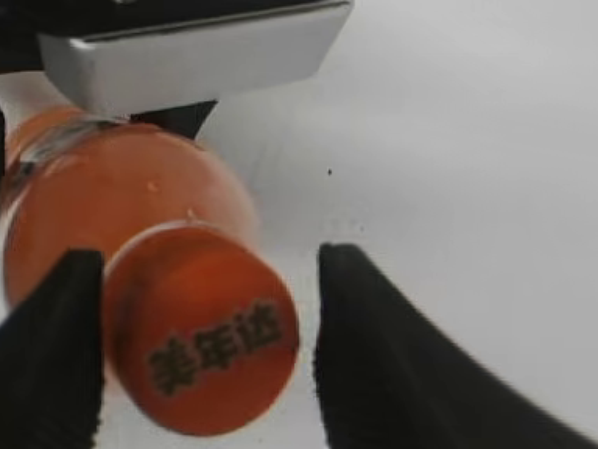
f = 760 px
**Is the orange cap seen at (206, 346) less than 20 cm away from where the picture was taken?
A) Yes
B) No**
A

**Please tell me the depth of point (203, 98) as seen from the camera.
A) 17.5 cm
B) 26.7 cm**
A

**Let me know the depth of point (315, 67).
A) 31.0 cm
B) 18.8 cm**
B

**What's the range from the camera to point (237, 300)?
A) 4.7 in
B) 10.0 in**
A

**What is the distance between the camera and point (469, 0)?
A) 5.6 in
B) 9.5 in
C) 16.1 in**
C

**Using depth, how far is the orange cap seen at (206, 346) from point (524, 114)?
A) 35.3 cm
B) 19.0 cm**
A

